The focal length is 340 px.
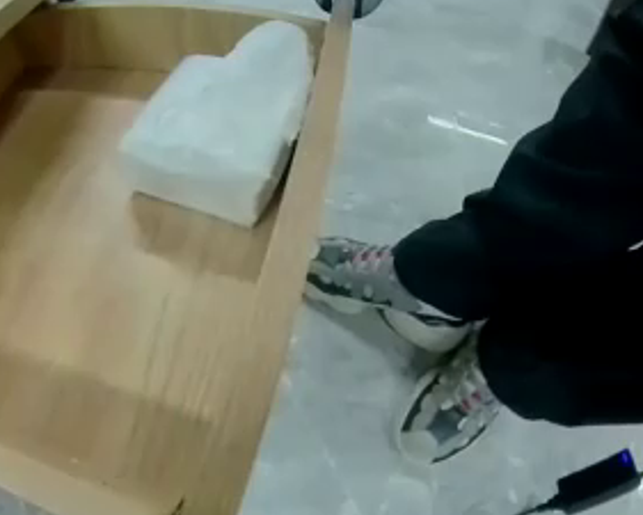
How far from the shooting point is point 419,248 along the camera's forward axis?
0.499m

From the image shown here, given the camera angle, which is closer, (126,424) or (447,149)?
(126,424)

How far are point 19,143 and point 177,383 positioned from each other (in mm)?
240

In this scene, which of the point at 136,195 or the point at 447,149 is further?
the point at 447,149

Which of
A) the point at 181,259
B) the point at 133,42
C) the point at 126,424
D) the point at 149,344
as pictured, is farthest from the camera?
the point at 133,42

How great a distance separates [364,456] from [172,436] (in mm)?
380

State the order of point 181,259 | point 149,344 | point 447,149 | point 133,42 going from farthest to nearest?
point 447,149 → point 133,42 → point 181,259 → point 149,344

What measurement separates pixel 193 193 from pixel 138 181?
38mm

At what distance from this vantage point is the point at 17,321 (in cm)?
14.4

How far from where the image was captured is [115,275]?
0.178m

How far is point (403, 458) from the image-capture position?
454 mm

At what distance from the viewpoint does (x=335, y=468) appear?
0.429 meters

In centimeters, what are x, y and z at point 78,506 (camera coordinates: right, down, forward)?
(-8.3, 9.0, 8.2)

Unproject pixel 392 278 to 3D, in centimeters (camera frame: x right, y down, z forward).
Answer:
(9.9, 2.7, 51.4)

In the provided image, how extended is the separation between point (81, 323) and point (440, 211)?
67.3 centimetres

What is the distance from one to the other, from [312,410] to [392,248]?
0.844 feet

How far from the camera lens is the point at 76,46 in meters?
0.258

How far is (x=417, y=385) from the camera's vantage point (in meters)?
0.502

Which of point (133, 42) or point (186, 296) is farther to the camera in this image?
point (133, 42)

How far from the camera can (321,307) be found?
55.9 cm

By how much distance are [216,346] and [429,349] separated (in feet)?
1.408

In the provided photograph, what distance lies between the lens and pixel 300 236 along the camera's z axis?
5.62 inches

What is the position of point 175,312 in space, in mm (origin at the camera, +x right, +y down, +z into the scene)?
(-78, 28, 177)
